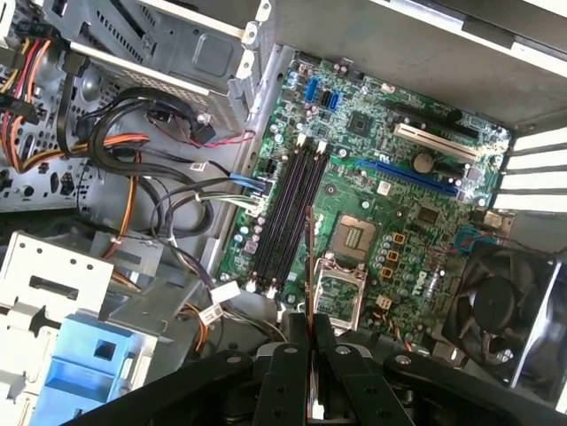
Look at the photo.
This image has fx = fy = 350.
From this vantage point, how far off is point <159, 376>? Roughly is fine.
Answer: 25 cm.
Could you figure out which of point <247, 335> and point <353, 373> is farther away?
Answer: Point <247, 335>.
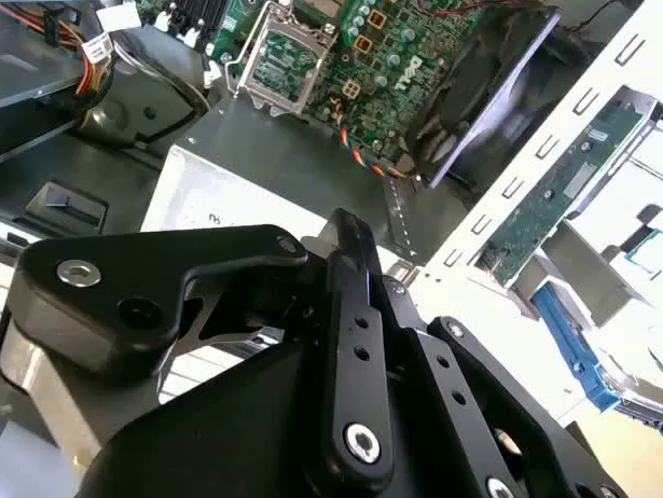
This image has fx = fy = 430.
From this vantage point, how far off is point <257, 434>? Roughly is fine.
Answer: 6 cm.
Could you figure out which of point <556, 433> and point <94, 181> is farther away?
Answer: Point <94, 181>.
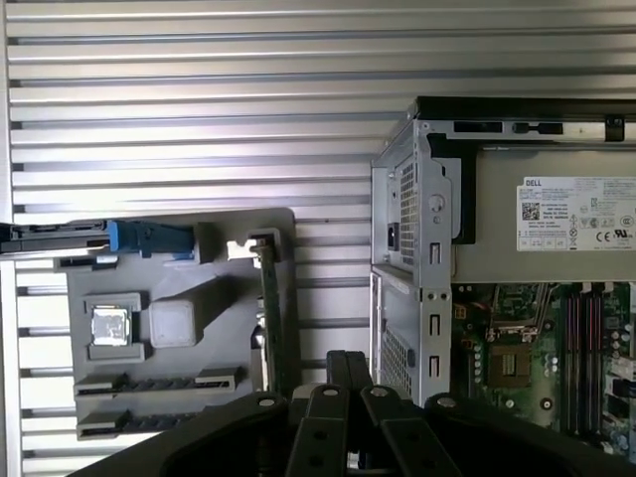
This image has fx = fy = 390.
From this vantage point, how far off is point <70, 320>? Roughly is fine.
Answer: 37 cm.
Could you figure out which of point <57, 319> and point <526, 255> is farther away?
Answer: Point <57, 319>.
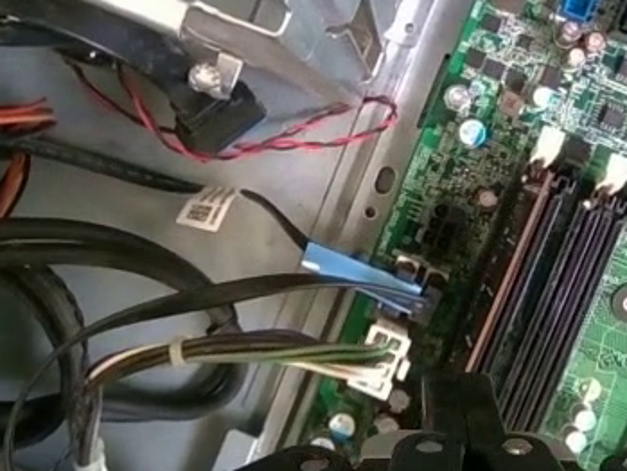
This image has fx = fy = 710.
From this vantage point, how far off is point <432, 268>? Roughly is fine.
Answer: 21 cm.
